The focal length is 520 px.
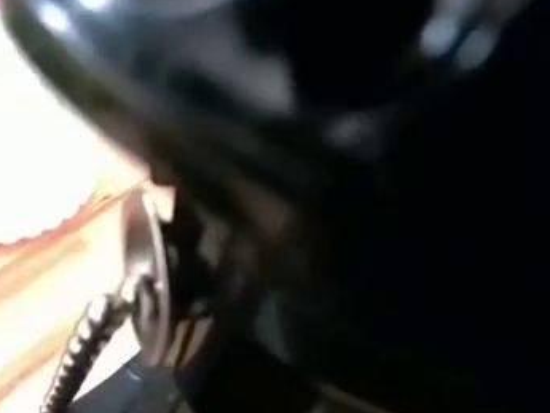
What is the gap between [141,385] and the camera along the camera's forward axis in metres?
0.06

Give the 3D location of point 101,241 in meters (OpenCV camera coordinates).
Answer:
(-0.092, 0.018, 0.264)

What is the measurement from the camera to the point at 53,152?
23.4 cm

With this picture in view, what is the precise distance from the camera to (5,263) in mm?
240

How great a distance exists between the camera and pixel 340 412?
0.06 m

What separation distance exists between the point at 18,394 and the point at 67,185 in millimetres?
104

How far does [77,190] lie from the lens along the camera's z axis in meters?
0.26

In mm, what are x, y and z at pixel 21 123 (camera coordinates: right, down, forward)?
(-108, -35, 210)

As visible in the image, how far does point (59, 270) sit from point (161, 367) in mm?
199

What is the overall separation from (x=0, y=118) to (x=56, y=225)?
77 millimetres

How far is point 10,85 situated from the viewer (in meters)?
0.19

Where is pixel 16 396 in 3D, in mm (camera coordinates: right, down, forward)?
(-105, 77, 197)

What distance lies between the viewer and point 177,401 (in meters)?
0.06

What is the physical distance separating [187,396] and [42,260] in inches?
8.19

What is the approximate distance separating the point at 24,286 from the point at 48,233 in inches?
1.39

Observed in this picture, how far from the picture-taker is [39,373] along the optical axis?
8.13 inches

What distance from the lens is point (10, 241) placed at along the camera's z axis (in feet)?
0.82
